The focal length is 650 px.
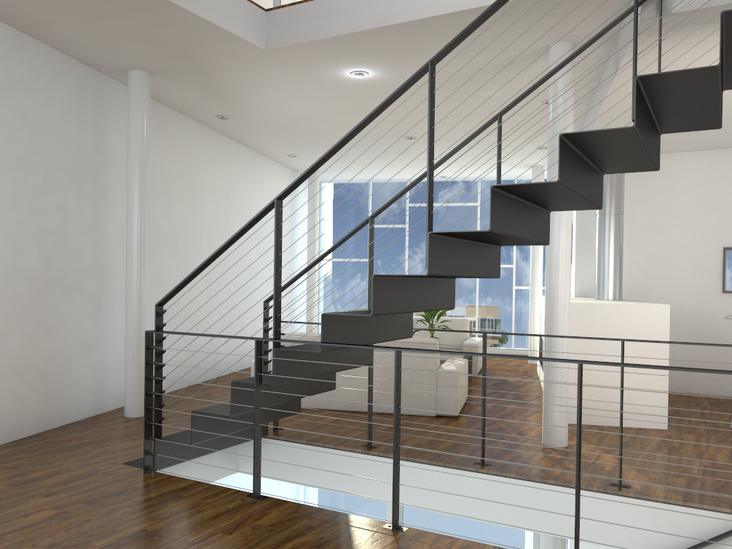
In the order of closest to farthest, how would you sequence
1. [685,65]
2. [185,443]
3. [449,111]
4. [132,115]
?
1. [185,443]
2. [685,65]
3. [132,115]
4. [449,111]

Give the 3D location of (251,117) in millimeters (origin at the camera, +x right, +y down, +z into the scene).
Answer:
(-1011, -1387, 5745)

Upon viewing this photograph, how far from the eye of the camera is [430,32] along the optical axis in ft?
12.3

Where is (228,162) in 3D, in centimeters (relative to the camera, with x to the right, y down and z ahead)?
(-139, -113, 656)

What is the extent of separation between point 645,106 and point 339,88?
2.83 meters

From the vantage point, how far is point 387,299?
2.74 m

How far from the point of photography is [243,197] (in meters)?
6.93

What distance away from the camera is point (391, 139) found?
6.53m

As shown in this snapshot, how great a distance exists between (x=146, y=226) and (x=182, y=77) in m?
1.10

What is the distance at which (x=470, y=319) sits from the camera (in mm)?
9008

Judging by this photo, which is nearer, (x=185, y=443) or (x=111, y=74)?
(x=185, y=443)

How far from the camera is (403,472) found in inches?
140

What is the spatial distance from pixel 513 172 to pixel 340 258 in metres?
2.74

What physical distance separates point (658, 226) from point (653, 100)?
3965 millimetres

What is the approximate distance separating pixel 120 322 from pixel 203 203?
5.40ft

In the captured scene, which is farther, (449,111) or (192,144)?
(192,144)

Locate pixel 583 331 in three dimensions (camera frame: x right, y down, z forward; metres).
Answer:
(1.50, 0.40, 4.47)

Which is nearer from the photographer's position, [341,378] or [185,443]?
[185,443]

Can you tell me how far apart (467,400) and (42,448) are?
3159 millimetres

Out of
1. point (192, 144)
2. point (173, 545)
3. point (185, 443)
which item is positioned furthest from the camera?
point (192, 144)

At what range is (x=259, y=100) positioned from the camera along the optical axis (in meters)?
5.21

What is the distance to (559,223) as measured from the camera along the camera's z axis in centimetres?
383

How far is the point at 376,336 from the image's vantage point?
10.4 feet
